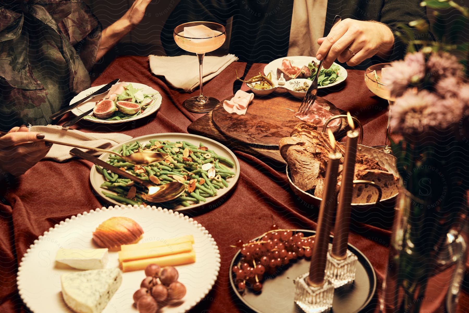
the white ceramic plate seen at (174, 138) depth from viewpoint: 118.8 centimetres
farther target (the plate of green beans seen at (179, 166), the tall taper candle seen at (324, 218)): The plate of green beans
larger object (the white ceramic plate seen at (174, 138) vs the crusty bread loaf): The white ceramic plate
length estimate for the tall taper candle seen at (324, 218): 19.9 centimetres
the plate of green beans seen at (179, 166) max extent: 28.0 centimetres
